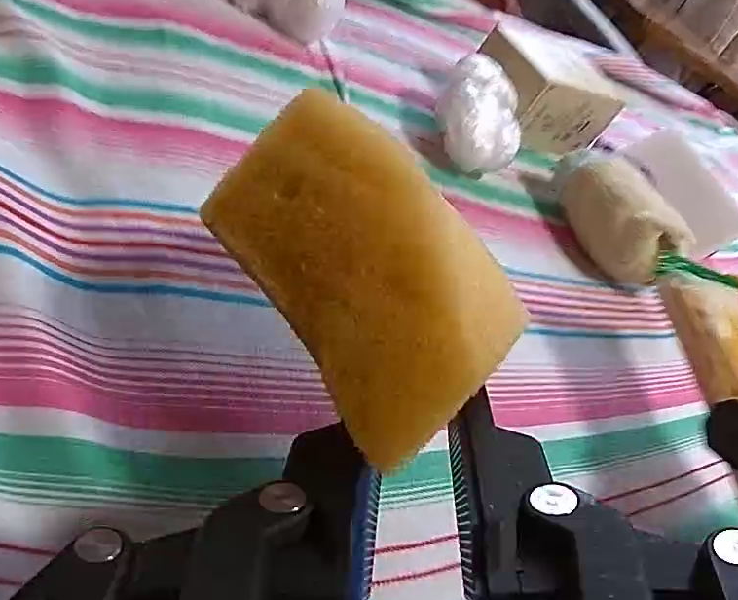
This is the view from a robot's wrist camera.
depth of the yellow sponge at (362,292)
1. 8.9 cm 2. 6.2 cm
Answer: 1
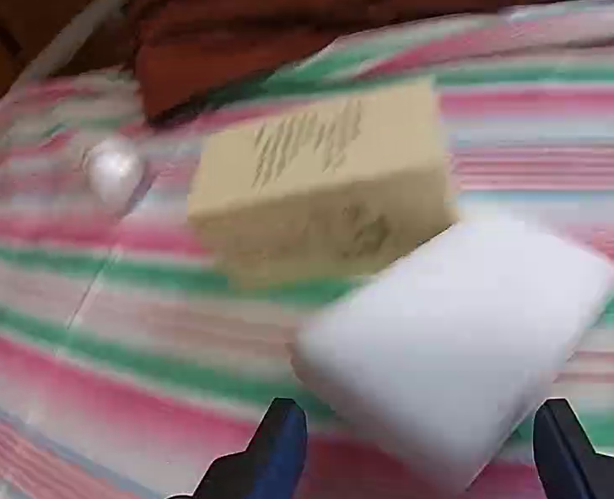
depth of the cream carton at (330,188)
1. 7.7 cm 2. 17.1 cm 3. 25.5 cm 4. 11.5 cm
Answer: 2
